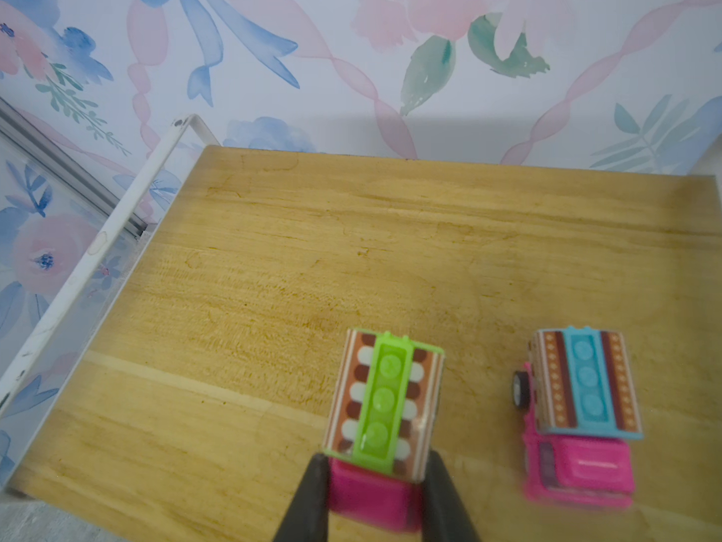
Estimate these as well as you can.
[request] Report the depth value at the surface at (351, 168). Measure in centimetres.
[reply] 20 cm
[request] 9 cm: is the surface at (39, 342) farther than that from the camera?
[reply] Yes
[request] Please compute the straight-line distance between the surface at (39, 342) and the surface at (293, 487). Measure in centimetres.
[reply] 13 cm
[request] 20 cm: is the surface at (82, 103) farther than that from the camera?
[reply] Yes
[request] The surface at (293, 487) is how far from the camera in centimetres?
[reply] 13 cm
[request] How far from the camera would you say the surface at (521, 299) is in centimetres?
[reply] 14 cm
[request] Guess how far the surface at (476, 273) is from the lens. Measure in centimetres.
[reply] 15 cm
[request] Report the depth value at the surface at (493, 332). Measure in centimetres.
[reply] 14 cm
